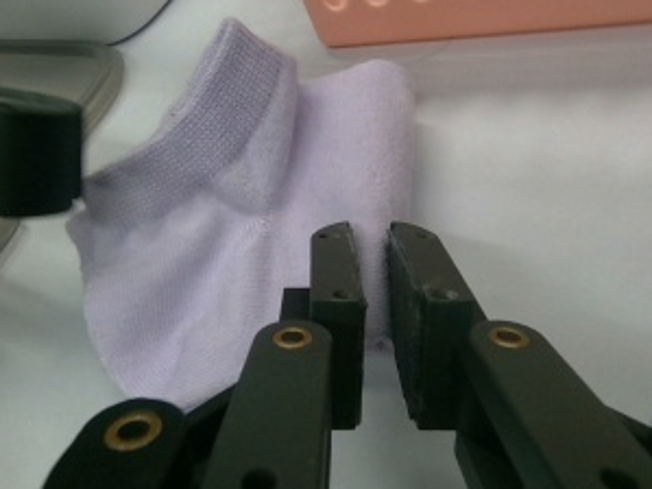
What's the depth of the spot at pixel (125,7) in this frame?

Around 0.228 m.

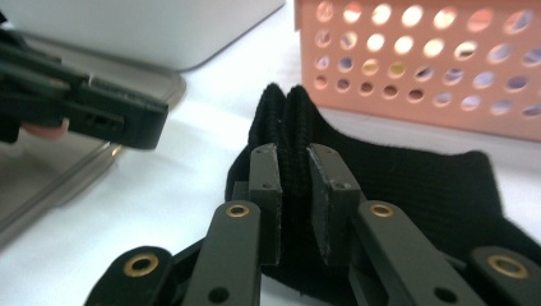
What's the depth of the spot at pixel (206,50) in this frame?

Around 0.256 m.

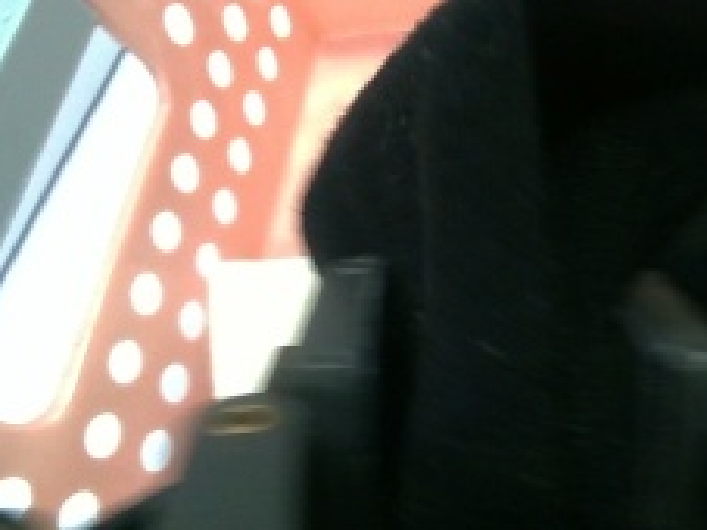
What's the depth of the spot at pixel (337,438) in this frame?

Around 0.075 m.

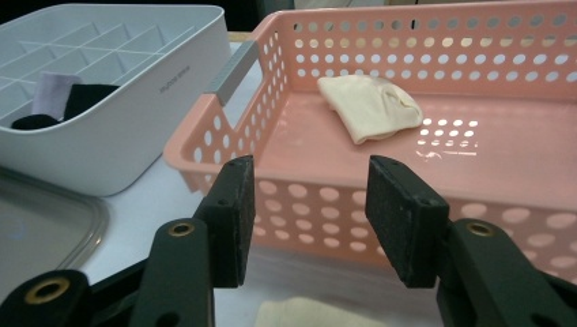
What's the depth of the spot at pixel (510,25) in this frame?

Around 0.240 m.

